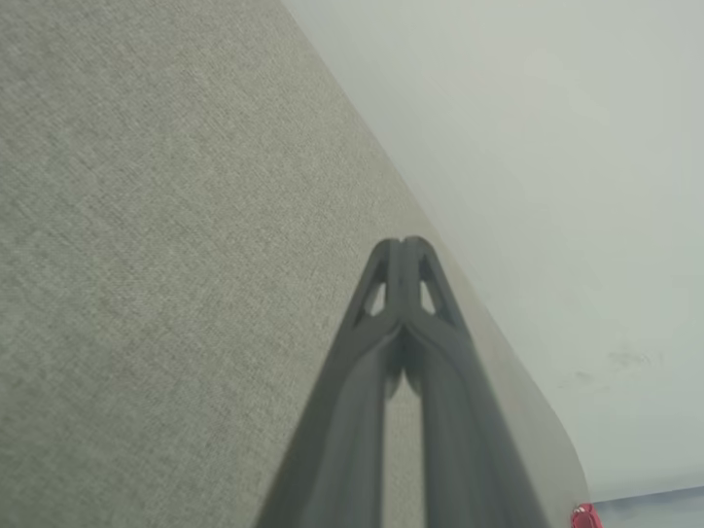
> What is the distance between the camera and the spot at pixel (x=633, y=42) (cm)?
53
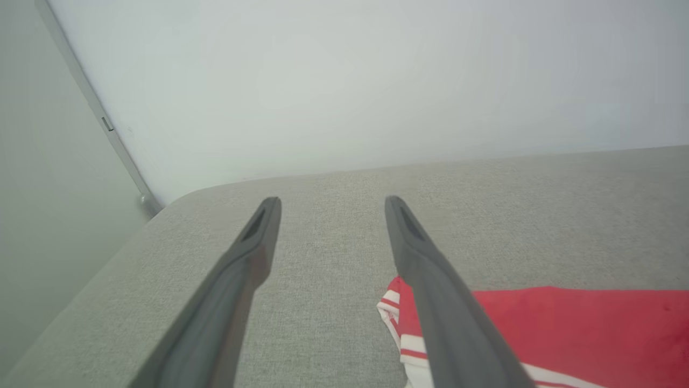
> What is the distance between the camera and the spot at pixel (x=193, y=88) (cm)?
64
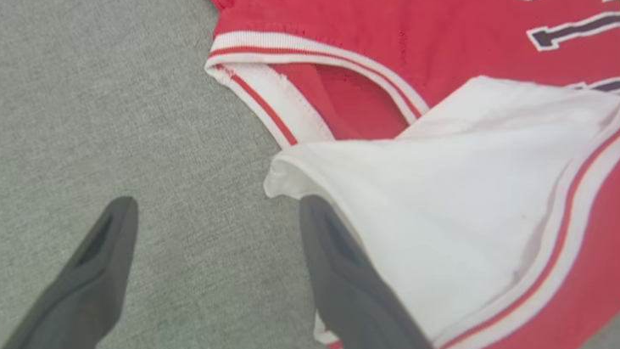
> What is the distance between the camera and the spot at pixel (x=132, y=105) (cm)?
21
